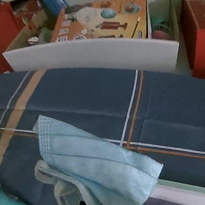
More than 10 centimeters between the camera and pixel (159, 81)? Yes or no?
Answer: yes
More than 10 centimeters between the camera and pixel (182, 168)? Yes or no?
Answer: yes
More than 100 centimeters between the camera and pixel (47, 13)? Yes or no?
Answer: no
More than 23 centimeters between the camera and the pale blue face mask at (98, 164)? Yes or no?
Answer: no
